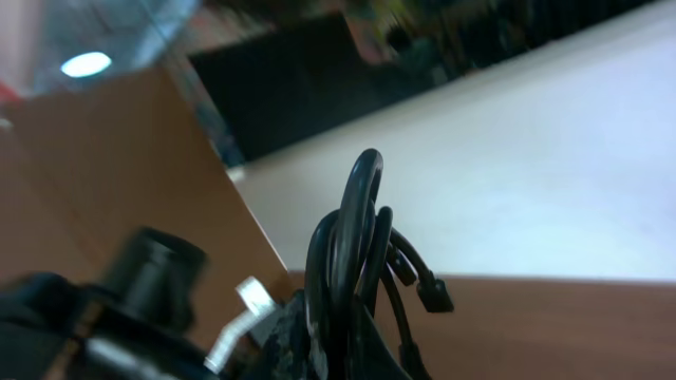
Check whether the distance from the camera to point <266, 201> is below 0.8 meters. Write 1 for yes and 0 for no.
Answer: 0
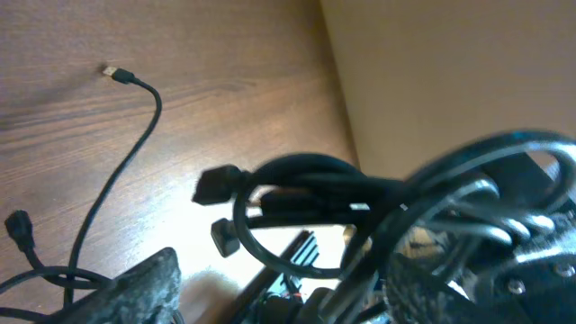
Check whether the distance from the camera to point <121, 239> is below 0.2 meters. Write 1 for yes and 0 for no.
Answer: 0
